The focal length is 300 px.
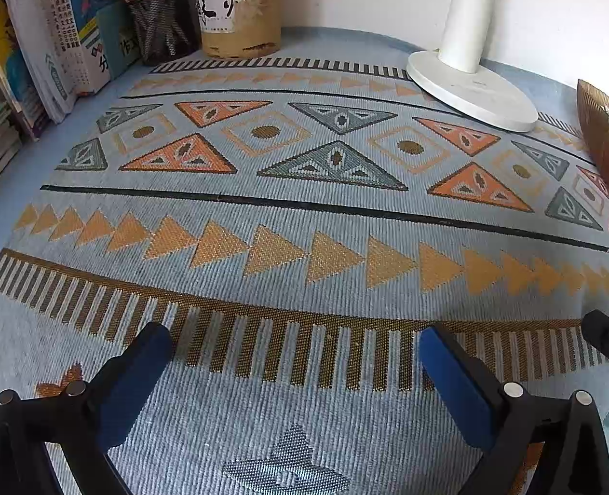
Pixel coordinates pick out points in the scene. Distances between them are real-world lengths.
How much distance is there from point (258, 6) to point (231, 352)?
312mm

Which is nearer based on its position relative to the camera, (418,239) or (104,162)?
(418,239)

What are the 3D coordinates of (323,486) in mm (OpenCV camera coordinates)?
(8, 86, 82)

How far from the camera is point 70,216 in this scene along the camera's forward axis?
0.147 m

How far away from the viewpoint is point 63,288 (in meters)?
0.120

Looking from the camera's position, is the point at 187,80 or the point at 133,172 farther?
the point at 187,80

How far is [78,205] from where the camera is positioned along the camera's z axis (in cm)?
15.2

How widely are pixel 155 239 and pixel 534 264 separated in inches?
8.39

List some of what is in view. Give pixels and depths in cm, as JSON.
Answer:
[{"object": "patterned woven cloth", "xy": [296, 217], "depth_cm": 15.0}]

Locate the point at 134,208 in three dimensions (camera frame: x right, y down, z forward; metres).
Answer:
(-0.098, -0.022, 0.151)

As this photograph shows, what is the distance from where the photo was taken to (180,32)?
272mm

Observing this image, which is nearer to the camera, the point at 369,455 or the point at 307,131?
the point at 369,455

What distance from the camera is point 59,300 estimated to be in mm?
115

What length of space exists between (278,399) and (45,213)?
19.5 centimetres

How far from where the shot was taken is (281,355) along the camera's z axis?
11.1 centimetres

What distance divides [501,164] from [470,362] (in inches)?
7.03

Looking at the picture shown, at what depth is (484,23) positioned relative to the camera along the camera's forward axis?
203 mm

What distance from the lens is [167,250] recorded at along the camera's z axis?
0.136 m
